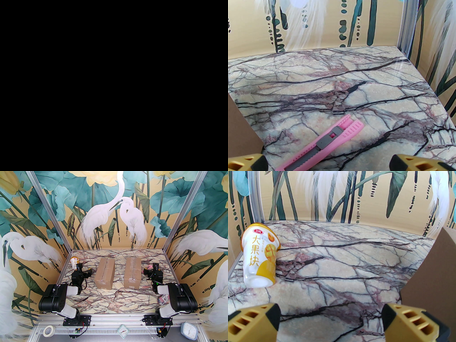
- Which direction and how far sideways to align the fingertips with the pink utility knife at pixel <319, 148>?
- left 0.015 m
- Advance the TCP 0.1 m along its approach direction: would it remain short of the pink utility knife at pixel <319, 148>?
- nope
